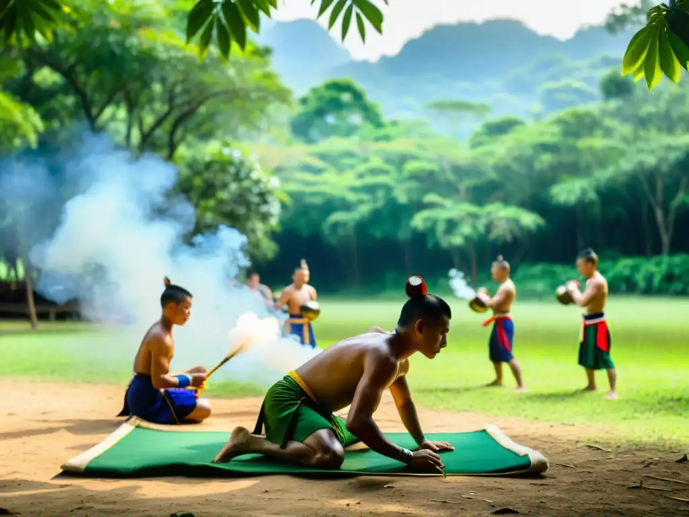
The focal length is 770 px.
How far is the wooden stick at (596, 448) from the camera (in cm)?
564.1
